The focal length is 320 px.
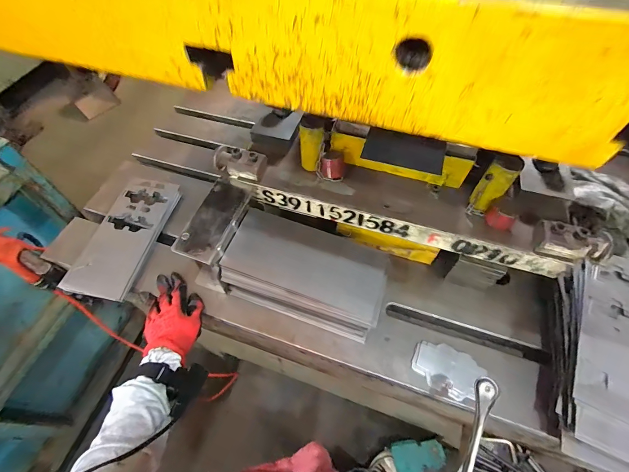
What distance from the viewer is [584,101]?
0.189 metres

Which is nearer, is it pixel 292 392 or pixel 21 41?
pixel 21 41

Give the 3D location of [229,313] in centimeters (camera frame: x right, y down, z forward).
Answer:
(-15.6, 14.2, 58.4)

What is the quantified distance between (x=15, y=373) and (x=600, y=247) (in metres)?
1.433

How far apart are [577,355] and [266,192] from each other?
54.5 cm

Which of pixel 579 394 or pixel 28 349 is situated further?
pixel 28 349

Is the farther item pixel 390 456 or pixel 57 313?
pixel 390 456

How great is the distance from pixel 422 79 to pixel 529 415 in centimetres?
53.6

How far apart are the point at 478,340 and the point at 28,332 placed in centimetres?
120.7

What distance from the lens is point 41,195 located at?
2.702 ft

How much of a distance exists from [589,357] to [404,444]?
0.861 metres

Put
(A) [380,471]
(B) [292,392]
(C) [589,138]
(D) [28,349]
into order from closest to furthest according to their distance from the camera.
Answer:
1. (C) [589,138]
2. (D) [28,349]
3. (A) [380,471]
4. (B) [292,392]

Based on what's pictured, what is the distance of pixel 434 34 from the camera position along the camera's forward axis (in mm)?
184

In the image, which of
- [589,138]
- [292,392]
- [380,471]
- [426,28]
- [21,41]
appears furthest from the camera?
[292,392]

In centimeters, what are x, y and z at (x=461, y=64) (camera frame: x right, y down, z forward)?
(8.8, -10.3, 19.2)

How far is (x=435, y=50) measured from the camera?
0.191 m

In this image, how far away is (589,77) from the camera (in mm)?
179

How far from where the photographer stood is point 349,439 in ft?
4.009

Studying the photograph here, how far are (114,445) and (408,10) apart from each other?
20.15 inches

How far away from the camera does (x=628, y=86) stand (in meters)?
0.177

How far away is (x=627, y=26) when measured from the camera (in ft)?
0.517

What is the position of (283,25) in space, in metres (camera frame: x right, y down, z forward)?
(-0.020, -0.137, 0.205)

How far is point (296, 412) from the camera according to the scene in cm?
125.8
